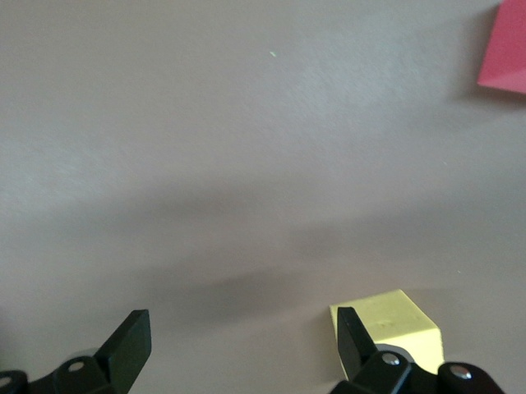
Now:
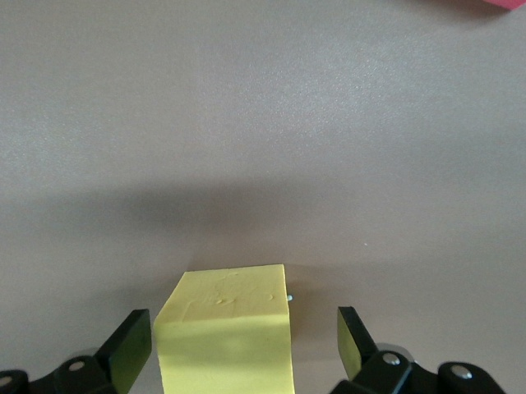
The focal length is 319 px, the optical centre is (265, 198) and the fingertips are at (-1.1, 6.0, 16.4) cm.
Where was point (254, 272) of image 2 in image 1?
[385, 299]
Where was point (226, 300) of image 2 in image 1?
[385, 324]
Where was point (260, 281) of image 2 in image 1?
[396, 306]
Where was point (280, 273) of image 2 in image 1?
[405, 298]
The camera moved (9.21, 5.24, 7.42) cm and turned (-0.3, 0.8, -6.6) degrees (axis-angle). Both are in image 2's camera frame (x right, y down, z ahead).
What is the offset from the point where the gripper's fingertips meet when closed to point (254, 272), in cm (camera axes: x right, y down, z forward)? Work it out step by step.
Match in image 1: (385, 299)
Lens distortion: small
Corrected for the turn = (385, 299) rotated by (0.3, -0.8, 6.6) degrees = (368, 309)
Parallax in x = 368 - 254 = 114 px
Pixels from centre = 368 - 265 = 103 px
Depth = (focal length · move right - pixels from centre · move ahead) / parallax = (319 · 9.21 - 103 · 7.42) / 114 = (2937.99 - 764.26) / 114 = 2173.73 / 114 = 19.1 cm
Right of the camera = (x - centre x) · depth / focal length = (254 - 265) · 19.1 / 319 = -0.7 cm
Down from the camera = (y - centre y) · depth / focal length = (272 - 198) · 19.1 / 319 = 4.4 cm
Offset = (right, down, depth) - fingertips = (-0.7, 4.4, 19.1) - (-1.1, 6.0, 16.4) = (0.4, -1.6, 2.7) cm
Is that point where the fingertips would close? no
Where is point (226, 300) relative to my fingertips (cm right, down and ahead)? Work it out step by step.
Match in image 1: (385, 324)
Lens distortion: small
Corrected for the turn = (385, 324) rotated by (0.3, -0.8, 6.6) degrees = (365, 334)
Parallax in x = 365 - 226 = 139 px
Pixels from centre = 365 - 265 = 100 px
Depth = (focal length · move right - pixels from centre · move ahead) / parallax = (319 · 9.21 - 100 · 7.42) / 139 = (2937.99 - 742) / 139 = 2195.99 / 139 = 15.8 cm
Right of the camera = (x - centre x) · depth / focal length = (226 - 265) · 15.8 / 319 = -1.9 cm
Down from the camera = (y - centre y) · depth / focal length = (300 - 198) · 15.8 / 319 = 5.1 cm
Offset = (right, down, depth) - fingertips = (-1.9, 5.1, 15.8) - (-1.1, 6.0, 16.4) = (-0.8, -0.9, -0.6) cm
Is that point where the fingertips would close? yes
